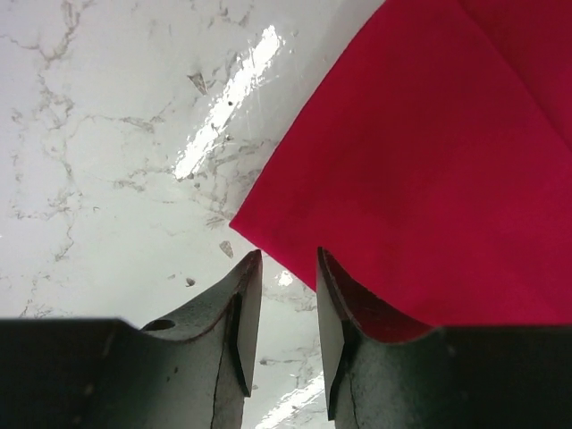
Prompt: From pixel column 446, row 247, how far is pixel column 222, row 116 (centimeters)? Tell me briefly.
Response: approx 12.6 cm

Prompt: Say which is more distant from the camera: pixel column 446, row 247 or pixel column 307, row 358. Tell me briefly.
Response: pixel column 307, row 358

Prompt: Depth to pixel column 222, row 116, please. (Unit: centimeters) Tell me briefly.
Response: About 16.2 cm.

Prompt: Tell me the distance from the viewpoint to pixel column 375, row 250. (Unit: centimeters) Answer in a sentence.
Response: I'd say 17.8 cm.

